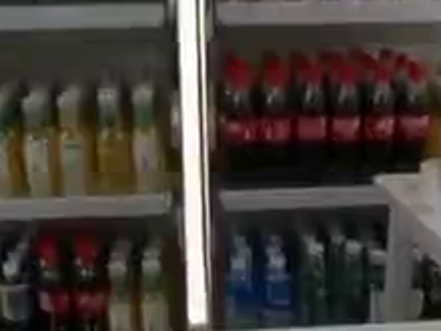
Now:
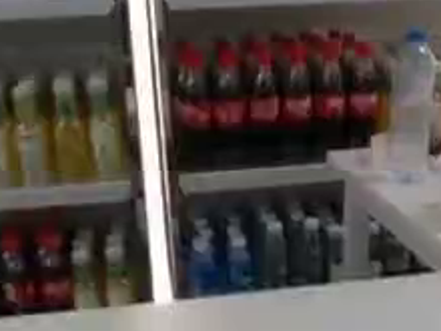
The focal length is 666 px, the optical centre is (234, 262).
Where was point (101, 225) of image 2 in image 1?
[138, 238]
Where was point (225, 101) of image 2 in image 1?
[271, 118]
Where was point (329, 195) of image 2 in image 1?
[373, 218]
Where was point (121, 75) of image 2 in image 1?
[167, 87]
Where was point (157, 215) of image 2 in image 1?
[195, 231]
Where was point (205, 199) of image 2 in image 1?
[246, 217]
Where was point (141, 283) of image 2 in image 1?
[176, 299]
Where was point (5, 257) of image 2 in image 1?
[41, 265]
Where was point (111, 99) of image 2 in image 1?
[156, 111]
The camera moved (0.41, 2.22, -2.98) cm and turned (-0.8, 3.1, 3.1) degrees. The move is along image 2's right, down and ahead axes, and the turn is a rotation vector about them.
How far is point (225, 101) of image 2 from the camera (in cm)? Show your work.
In image 1: (271, 118)
Lens distortion: small
Without the rotation = (271, 118) rotated by (0.8, -3.1, -3.1) degrees = (227, 108)
Shift in y = 108 - 101 = 7 px, too small to triangulate
Estimated depth ~ 133.4 cm
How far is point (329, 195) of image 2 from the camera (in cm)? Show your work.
In image 1: (373, 218)
Lens distortion: small
Without the rotation = (373, 218) rotated by (0.8, -3.1, -3.1) degrees = (333, 203)
Shift in y = 203 - 195 = 8 px, too small to triangulate
Estimated depth ~ 160.8 cm
